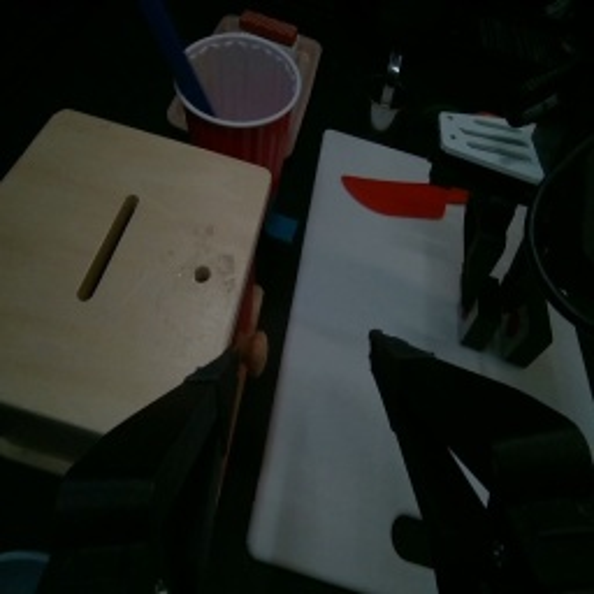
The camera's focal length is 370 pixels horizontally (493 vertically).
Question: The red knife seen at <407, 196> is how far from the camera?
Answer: Roughly 397 millimeters from the viewpoint.

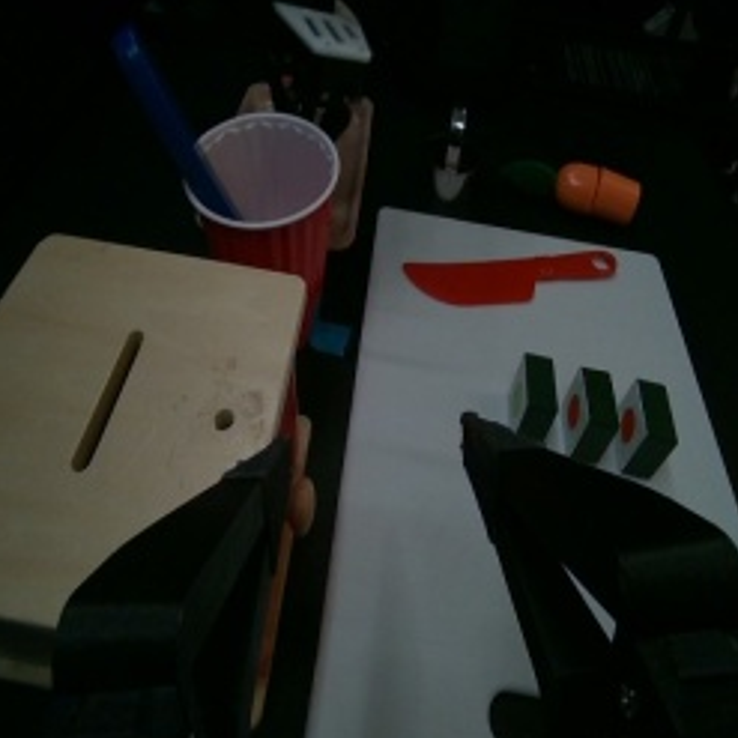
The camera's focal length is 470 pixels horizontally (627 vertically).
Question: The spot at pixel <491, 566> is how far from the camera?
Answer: Roughly 288 millimeters from the viewpoint.

